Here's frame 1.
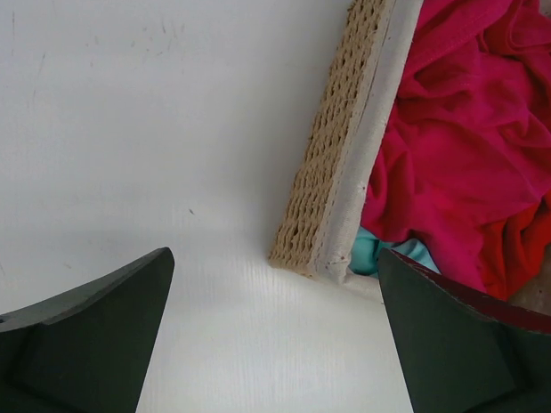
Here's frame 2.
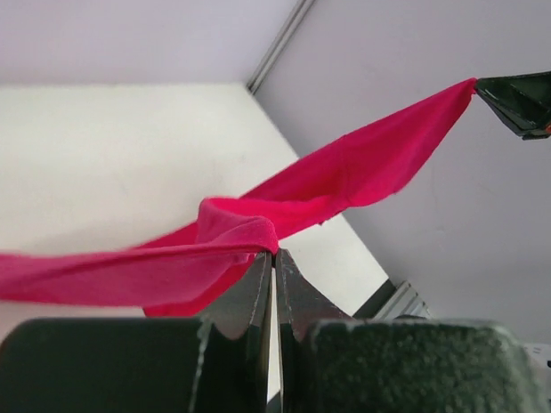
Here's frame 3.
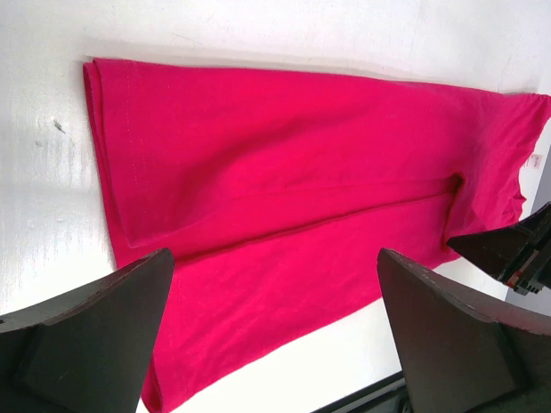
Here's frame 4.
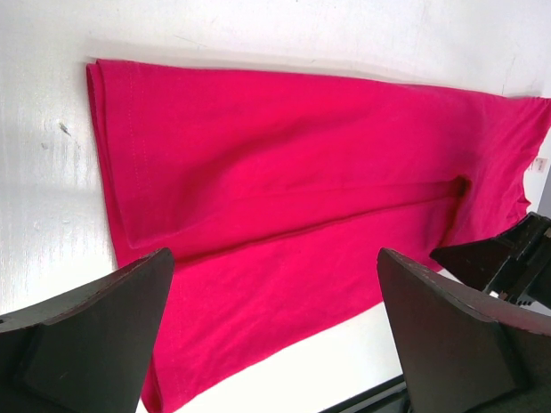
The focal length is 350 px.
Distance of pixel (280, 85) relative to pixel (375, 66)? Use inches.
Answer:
~4.6 in
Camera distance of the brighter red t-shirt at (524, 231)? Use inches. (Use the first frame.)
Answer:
~11.9 in
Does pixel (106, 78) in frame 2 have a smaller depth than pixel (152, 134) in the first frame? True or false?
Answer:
false
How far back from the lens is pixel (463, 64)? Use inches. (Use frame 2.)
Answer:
~28.9 in
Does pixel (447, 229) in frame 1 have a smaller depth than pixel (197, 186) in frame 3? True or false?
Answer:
false
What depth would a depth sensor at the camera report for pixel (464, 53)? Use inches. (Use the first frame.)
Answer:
~11.1 in
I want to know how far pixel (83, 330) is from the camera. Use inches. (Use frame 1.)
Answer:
~3.2 in
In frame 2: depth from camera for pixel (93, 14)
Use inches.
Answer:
~24.3 in
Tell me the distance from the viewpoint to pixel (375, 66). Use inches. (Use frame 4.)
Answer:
~12.7 in
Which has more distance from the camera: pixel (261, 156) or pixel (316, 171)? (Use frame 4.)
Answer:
pixel (316, 171)
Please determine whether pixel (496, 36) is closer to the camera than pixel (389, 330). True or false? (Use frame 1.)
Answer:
true
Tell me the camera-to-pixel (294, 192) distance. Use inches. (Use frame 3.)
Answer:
~11.5 in
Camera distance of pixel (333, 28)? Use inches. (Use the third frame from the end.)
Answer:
~35.0 in
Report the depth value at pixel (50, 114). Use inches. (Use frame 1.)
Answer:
~13.8 in
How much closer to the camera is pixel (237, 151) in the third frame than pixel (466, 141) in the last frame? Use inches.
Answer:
7.3 in
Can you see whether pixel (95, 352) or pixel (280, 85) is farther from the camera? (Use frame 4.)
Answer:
pixel (280, 85)
